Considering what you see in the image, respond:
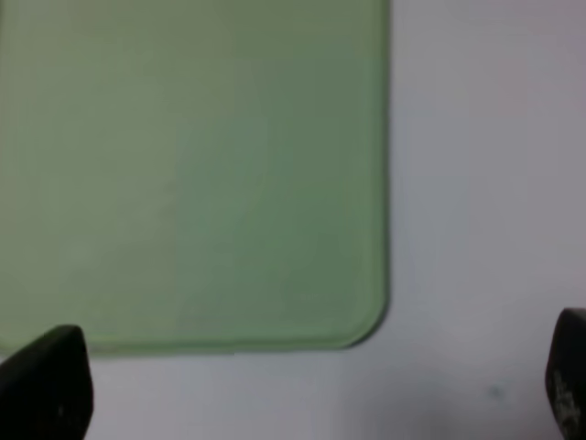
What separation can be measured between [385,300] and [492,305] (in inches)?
2.61

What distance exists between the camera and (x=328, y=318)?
34.9 cm

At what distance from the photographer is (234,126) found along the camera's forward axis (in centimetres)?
36.8

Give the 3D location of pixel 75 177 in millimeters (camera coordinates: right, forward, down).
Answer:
(-142, 368, -26)

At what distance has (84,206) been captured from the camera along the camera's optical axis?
36.6 centimetres

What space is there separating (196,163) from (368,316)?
148 millimetres

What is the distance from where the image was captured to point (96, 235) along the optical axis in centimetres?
36.3

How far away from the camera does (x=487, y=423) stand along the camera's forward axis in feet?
1.117

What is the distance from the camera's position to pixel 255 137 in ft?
1.202

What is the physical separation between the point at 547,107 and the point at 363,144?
0.396ft

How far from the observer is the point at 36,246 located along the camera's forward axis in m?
0.364

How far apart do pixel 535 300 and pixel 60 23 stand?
14.15 inches

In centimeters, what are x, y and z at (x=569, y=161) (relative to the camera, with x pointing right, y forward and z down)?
(17.7, 35.8, -3.5)

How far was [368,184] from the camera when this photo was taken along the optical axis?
0.359 meters

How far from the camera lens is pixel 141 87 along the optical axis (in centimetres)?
37.4

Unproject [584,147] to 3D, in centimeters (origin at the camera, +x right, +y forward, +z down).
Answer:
(18.7, 35.9, -4.4)

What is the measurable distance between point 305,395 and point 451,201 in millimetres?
153

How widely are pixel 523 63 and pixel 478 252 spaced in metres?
0.128
